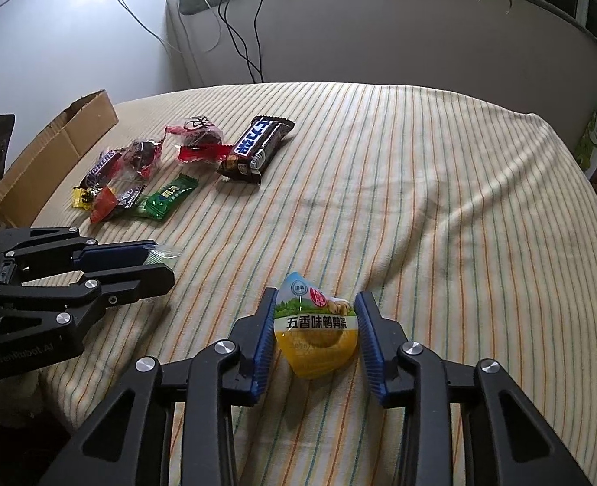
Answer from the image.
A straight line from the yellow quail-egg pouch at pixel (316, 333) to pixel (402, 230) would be 8.2 centimeters long.
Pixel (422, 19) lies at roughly 35.8 centimeters from the camera.
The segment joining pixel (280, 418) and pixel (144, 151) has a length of 23.1 centimeters.
